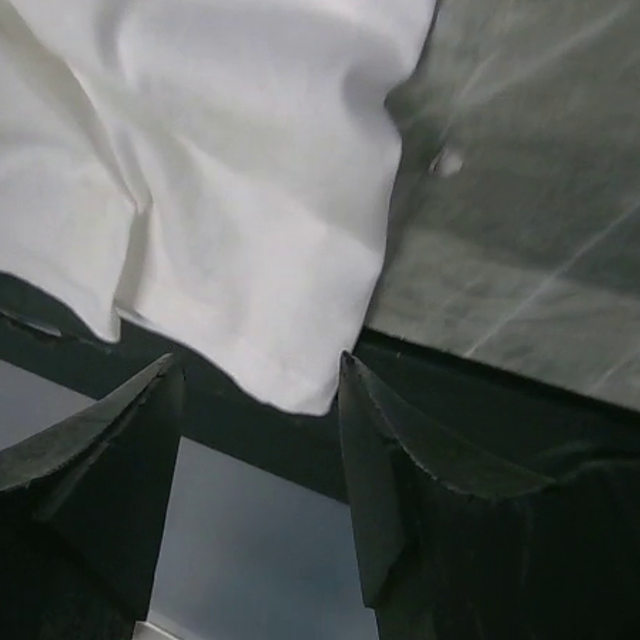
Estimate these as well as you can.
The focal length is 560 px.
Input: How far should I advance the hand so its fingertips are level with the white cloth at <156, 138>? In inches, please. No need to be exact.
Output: 3 inches
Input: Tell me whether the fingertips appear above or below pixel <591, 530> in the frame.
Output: above
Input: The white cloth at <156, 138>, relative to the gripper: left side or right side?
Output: left
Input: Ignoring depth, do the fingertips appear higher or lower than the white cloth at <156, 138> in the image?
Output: lower
